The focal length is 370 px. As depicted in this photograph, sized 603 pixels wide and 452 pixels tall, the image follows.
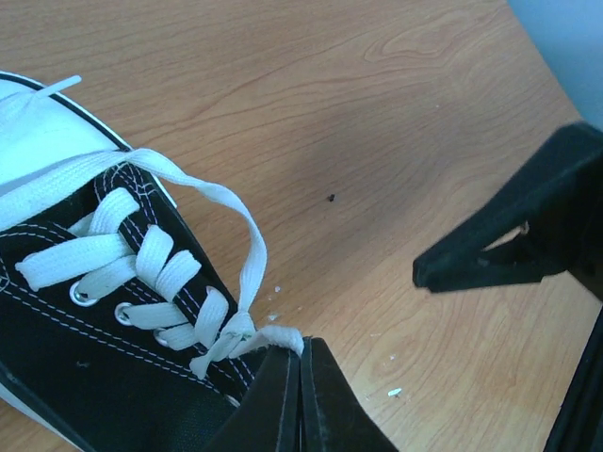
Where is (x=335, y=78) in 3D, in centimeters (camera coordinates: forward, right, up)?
(27.8, 2.9, 11.3)

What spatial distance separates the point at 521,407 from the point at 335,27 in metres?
0.322

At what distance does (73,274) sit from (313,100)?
19.6cm

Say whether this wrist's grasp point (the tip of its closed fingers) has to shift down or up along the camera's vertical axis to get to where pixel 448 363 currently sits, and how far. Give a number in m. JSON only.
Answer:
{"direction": "down", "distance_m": 0.056}

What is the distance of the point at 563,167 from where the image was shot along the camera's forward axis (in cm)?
12.2

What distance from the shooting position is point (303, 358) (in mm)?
81

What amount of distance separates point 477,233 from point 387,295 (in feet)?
0.392

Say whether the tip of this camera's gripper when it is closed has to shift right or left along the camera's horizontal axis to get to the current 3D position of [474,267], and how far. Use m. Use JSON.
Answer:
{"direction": "right", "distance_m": 0.067}

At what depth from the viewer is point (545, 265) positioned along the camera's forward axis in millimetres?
151

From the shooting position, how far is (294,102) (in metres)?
0.251

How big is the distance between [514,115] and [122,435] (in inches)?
17.44

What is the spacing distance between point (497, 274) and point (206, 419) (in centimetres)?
12.6

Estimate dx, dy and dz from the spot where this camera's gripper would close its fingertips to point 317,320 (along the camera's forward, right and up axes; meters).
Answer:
(0.114, 0.010, -0.018)

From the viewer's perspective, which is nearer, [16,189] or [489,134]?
[16,189]

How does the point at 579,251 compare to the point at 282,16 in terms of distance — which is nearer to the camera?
the point at 579,251

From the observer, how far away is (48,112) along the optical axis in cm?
13.7

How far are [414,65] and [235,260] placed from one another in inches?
10.05

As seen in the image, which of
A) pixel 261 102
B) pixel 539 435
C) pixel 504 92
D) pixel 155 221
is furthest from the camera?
pixel 504 92

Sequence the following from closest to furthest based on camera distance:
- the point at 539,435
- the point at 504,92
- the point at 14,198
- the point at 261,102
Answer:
the point at 14,198 → the point at 261,102 → the point at 539,435 → the point at 504,92

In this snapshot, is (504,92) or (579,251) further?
(504,92)

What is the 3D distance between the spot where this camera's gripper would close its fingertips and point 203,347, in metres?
0.043

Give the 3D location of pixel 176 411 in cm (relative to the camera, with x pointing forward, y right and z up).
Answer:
(13.5, -4.5, -6.8)

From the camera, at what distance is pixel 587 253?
149 mm

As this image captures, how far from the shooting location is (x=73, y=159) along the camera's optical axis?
0.131 meters

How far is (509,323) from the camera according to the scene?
0.286 metres

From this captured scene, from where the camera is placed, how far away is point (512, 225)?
126 mm

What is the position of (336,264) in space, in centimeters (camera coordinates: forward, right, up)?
(22.7, 2.4, -2.2)
